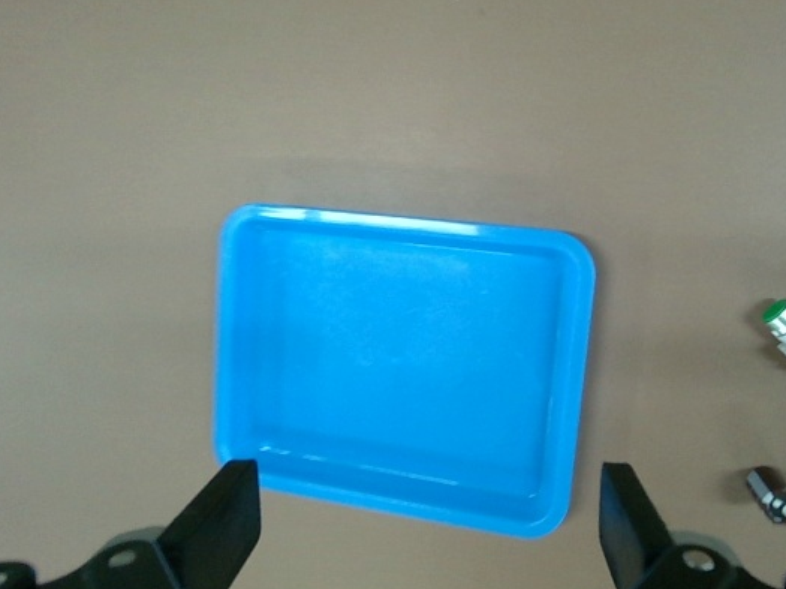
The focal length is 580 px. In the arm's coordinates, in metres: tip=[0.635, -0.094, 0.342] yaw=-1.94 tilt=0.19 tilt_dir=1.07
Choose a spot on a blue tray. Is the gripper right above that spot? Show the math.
Blue tray: pixel (403, 355)
Where the gripper would land: (530, 322)
Offset right in the picture ≈ -0.115 m
Offset up in the picture ≈ -0.032 m
Picture right, in the arm's axes = (cos(yaw), sin(yaw)) = (cos(-1.94), sin(-1.94)) = (-0.361, -0.933)
Picture up, in the arm's axes = (-sin(yaw), cos(yaw)) = (0.933, -0.361)
Move = offset right × picture right + offset up × picture up = -0.115 × (-0.361, -0.933) + (-0.032) × (0.933, -0.361) = (0.012, 0.119) m
Target = tip + move = (0.635, -0.094) + (0.012, 0.119) = (0.647, 0.025) m
Length of the move = √(0.012² + 0.119²) = 0.120 m
Lined up (within 0.02 m)? 0.120 ≥ 0.02, so no
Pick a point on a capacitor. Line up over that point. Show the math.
Capacitor: pixel (779, 501)
Where the gripper would land: (530, 322)
Offset right in the picture ≈ 0.191 m
Offset up in the picture ≈ -0.132 m
Picture right, in the arm's axes = (cos(yaw), sin(yaw)) = (cos(-1.94), sin(-1.94)) = (-0.361, -0.933)
Picture up, in the arm's axes = (-sin(yaw), cos(yaw)) = (0.933, -0.361)
Move = offset right × picture right + offset up × picture up = 0.191 × (-0.361, -0.933) + (-0.132) × (0.933, -0.361) = (-0.192, -0.131) m
Target = tip + move = (0.635, -0.094) + (-0.192, -0.131) = (0.443, -0.225) m
Length of the move = √((-0.192)² + (-0.131)²) = 0.232 m
Lined up to begin with (within 0.02 m)? 0.232 ≥ 0.02, so no
